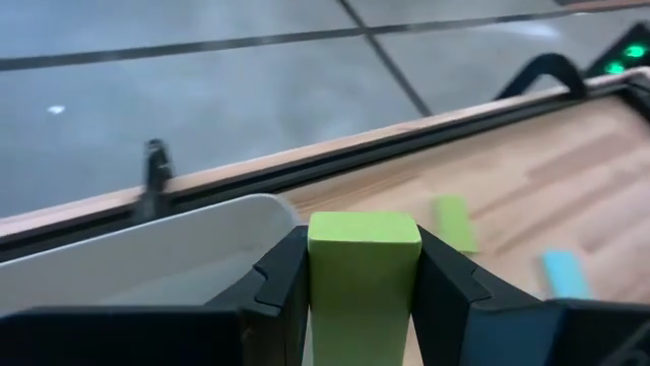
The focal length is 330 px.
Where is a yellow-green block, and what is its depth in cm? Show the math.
Position in the image: (454, 228)
Edge pixels: (437, 230), (469, 221)
Size in the image = sqrt((469 - 437)**2 + (230 - 221)**2) = 33 px
Real size ~ 3.4 cm
Depth = focal length * real size / size in the image = 330 * 3.4 / 33 = 34.0 cm
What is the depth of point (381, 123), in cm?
164.7
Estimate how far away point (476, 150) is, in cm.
40.9
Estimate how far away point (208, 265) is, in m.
0.263
